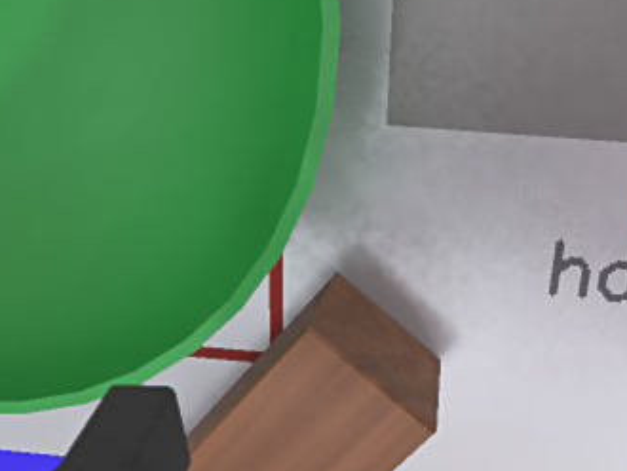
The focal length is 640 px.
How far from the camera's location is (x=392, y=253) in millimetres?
166

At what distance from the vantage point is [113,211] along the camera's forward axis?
17.2cm

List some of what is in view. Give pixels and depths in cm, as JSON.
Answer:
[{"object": "block", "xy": [297, 445], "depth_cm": 14.5}, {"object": "bowl", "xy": [50, 95], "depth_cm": 17.0}]

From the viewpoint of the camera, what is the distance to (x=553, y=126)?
14.9 cm

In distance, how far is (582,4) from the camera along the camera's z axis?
0.461 feet

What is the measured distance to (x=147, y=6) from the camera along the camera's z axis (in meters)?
0.159

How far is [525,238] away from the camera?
0.516ft

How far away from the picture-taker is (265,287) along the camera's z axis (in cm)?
17.6

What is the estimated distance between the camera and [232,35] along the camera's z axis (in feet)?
0.499
